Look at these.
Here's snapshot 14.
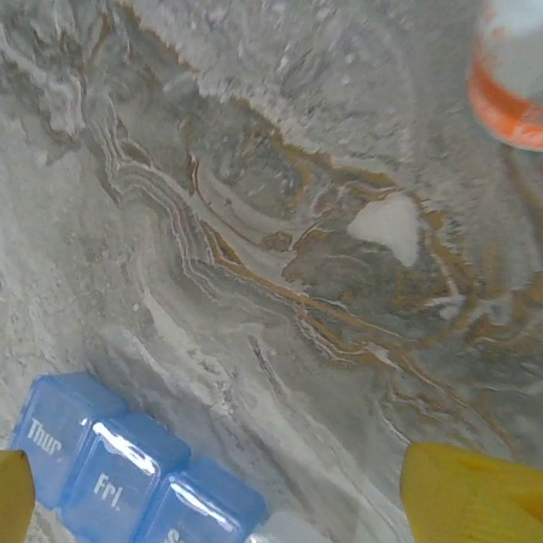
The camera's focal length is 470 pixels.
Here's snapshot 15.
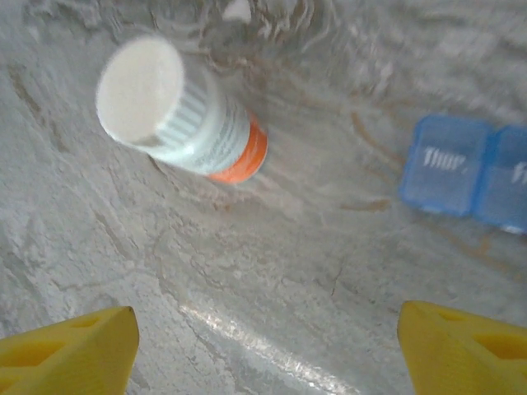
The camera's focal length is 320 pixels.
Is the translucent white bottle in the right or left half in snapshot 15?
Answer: Left.
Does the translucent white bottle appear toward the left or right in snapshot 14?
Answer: Right.
